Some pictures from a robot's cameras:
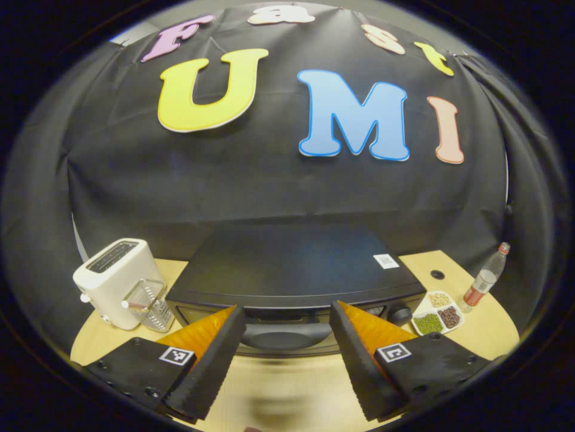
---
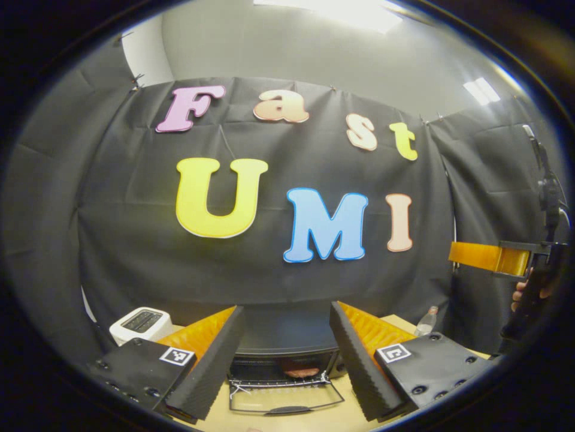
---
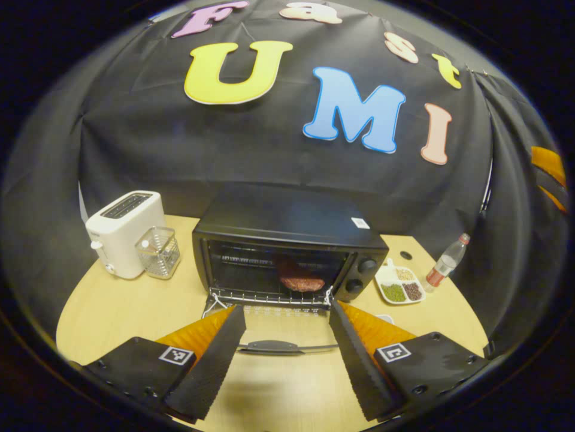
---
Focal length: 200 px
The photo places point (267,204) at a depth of 0.401 m.
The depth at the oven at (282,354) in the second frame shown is 0.305 m.
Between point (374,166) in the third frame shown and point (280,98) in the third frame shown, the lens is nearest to point (280,98) in the third frame shown.
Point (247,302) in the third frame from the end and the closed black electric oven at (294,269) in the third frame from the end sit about 0.087 m from each other.
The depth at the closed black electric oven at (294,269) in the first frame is 0.252 m.
